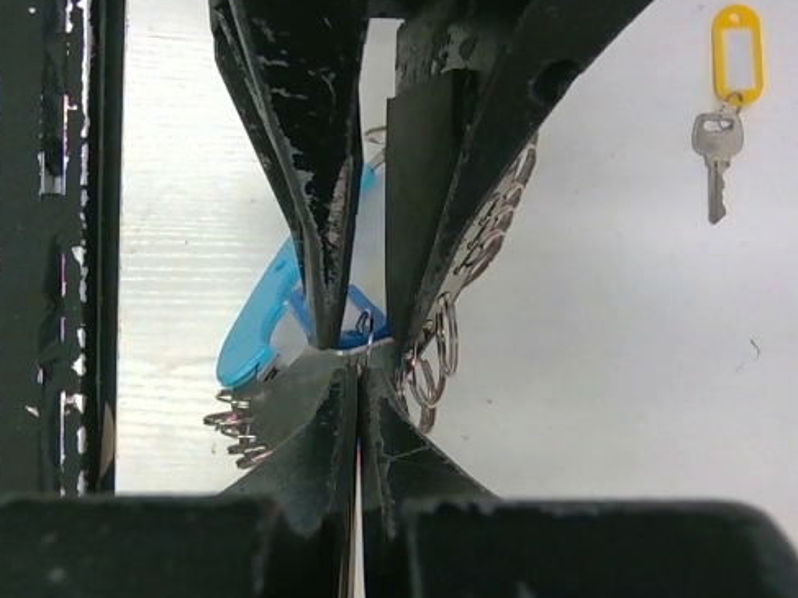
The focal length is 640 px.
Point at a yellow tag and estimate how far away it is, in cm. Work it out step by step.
Pixel: (734, 28)
Endpoints: (735, 5), (739, 105)
Span in pixels = √((739 - 735)² + (105 - 5)²) = 100 px
Real span ≈ 4.8 cm
Depth = focal length · real span / span in pixels = 640 · 4.8 / 100 = 30.7 cm
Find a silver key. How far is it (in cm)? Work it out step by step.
Pixel: (716, 130)
Endpoints: (717, 112), (717, 221)
Span in pixels = 221 - 112 = 109 px
Real span ≈ 5.3 cm
Depth = focal length · real span / span in pixels = 640 · 5.3 / 109 = 31.1 cm
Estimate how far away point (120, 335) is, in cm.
28.6
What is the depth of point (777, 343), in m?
0.315
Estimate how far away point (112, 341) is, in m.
0.286
